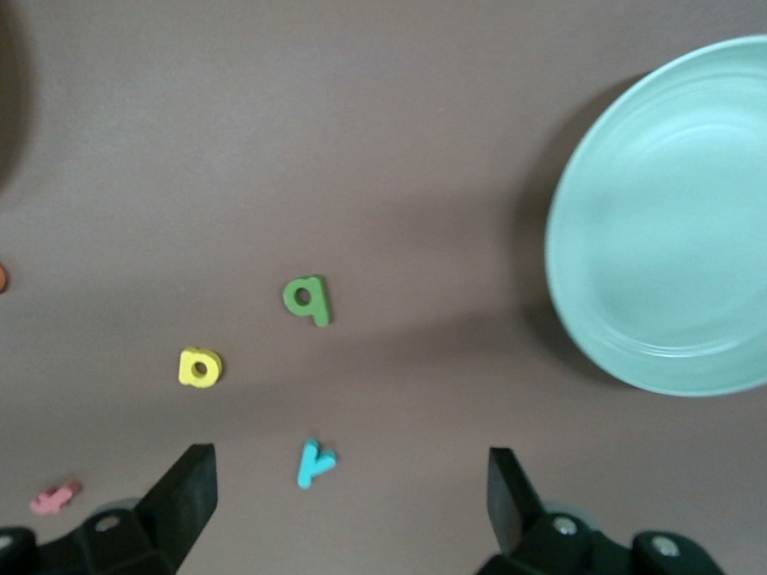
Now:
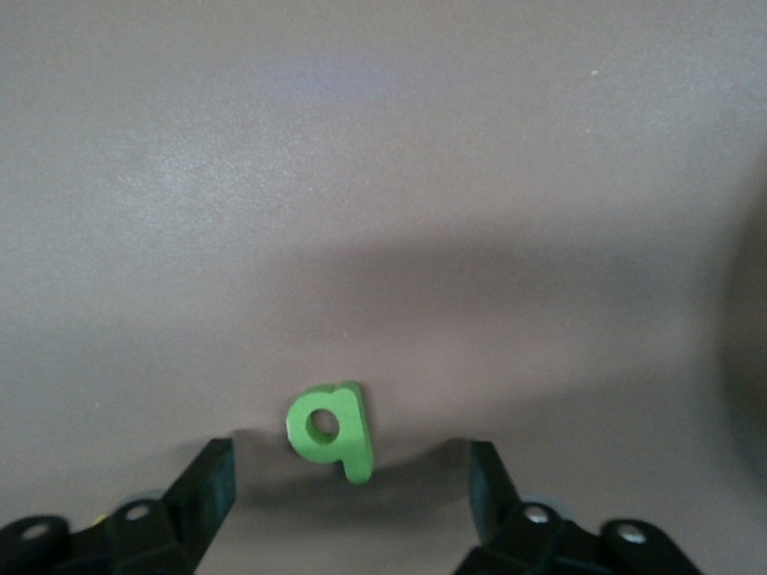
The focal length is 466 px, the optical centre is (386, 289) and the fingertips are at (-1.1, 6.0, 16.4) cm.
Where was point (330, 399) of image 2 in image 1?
[306, 283]
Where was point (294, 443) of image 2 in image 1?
[287, 306]
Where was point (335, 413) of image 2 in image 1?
[309, 290]
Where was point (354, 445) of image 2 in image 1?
[319, 306]
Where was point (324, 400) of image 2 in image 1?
[302, 283]
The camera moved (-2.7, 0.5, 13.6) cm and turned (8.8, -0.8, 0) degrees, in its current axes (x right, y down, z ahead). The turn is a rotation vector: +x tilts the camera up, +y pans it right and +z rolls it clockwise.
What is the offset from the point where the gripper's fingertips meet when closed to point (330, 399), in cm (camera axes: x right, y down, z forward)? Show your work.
Match in image 1: (306, 283)
Lens distortion: small
With the camera's turn undone = (306, 283) rotated by (-8.8, 0.8, 0) degrees = (312, 355)
Shift in y = 355 - 399 = -44 px
Pixels from centre = 355 - 289 = 66 px
Depth = (focal length × move down - pixels from centre × move ahead) / shift = (466 × 0.5 - 66 × 13.6) / (-44) = (233 - 897.6) / (-44) = -664.6 / (-44) = 15.1 cm
Right of the camera = (x - centre x) × depth / focal length = (330 - 386) × 15.1 / 466 = -1.8 cm
Down from the camera = (y - centre y) × depth / focal length = (399 - 289) × 15.1 / 466 = 3.6 cm
Offset = (right, down, depth) - fingertips = (-1.8, 3.6, 15.1) - (-1.1, 6.0, 16.4) = (-0.7, -2.4, -1.3) cm
Is that point where the fingertips would close? no
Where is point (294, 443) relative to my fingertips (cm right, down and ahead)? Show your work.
Match in image 1: (287, 306)
Lens distortion: small
With the camera's turn undone = (287, 306) rotated by (-8.8, 0.8, 0) degrees = (292, 378)
Shift in y = 378 - 443 = -65 px
Pixels from centre = 378 - 289 = 89 px
Depth = (focal length × move down - pixels from centre × move ahead) / shift = (466 × 0.5 - 89 × 13.6) / (-65) = (233 - 1210.4) / (-65) = -977.4 / (-65) = 15.0 cm
Right of the camera = (x - centre x) × depth / focal length = (294 - 386) × 15.0 / 466 = -3.0 cm
Down from the camera = (y - centre y) × depth / focal length = (443 - 289) × 15.0 / 466 = 5.0 cm
Offset = (right, down, depth) - fingertips = (-3.0, 5.0, 15.0) - (-1.1, 6.0, 16.4) = (-1.9, -1.0, -1.4) cm
Is that point where the fingertips would close? maybe
